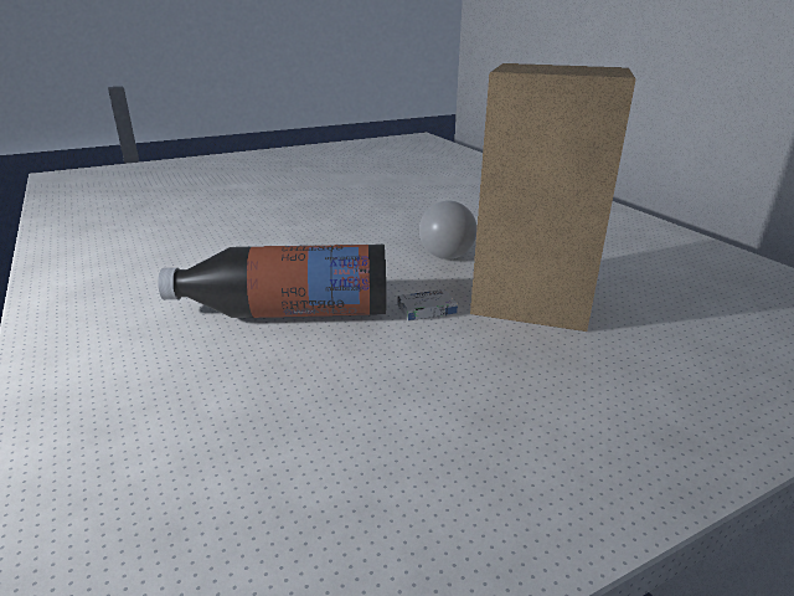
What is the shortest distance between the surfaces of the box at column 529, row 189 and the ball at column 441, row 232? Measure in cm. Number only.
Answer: 3.9
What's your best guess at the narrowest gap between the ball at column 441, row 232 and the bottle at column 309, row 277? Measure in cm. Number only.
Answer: 8.8
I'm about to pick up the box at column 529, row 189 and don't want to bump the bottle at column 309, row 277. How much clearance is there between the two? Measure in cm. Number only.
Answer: 8.2
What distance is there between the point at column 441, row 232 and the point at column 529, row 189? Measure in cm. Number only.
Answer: 16.0
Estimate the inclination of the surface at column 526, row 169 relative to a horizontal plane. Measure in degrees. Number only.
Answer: 90
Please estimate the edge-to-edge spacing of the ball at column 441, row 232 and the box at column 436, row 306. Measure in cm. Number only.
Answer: 7.5
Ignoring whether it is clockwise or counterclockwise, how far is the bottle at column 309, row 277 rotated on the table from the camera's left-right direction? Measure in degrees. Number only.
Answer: 4
